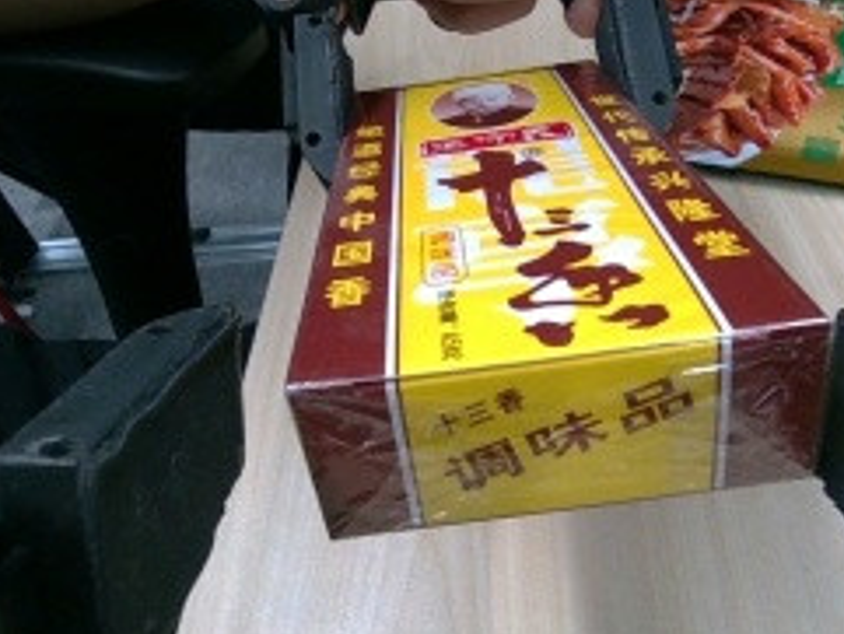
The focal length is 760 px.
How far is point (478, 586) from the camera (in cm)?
20.7
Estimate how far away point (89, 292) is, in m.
1.393
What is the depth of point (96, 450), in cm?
6.5
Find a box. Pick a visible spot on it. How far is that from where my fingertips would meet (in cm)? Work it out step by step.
Where the fingertips would meet: at (514, 335), depth ~ 11.2 cm
Box: at (562, 352), depth ~ 8.7 cm
Forward = object depth - fingertip depth = 8.7 - 11.2 = -2.5 cm
Right of the fingertips ~ 0.3 cm
Down from the fingertips ~ 0.0 cm
Distance = sqrt(forward**2 + right**2 + down**2) = sqrt((-2.5)**2 + 0.3**2 + 0.0**2) = 2.5 cm
